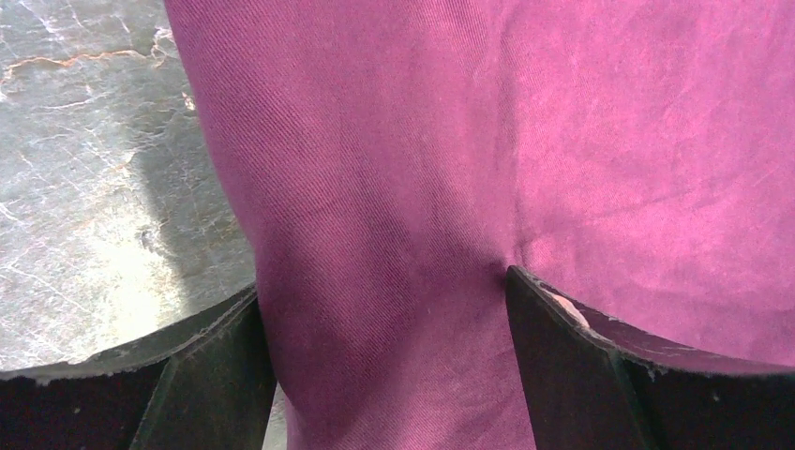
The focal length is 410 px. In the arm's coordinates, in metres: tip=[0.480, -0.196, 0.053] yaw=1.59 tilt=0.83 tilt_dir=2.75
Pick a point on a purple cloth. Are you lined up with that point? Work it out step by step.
Purple cloth: at (451, 140)
Where the gripper would land, going straight down: (398, 276)
Offset right in the image ≈ 0.014 m
Offset up in the image ≈ 0.049 m
Image right, in the arm's axes = (cos(yaw), sin(yaw)) = (cos(1.59), sin(1.59)) = (-0.019, 1.000)
Image up, in the arm's axes = (-sin(yaw), cos(yaw)) = (-1.000, -0.019)
Move = offset right × image right + offset up × image up = 0.014 × (-0.019, 1.000) + 0.049 × (-1.000, -0.019) = (-0.049, 0.013) m
New position = tip + move = (0.480, -0.196) + (-0.049, 0.013) = (0.431, -0.183) m
Distance to move = √((-0.049)² + 0.013²) = 0.051 m
Lined up (within 0.02 m)? 0.051 ≥ 0.02, so no
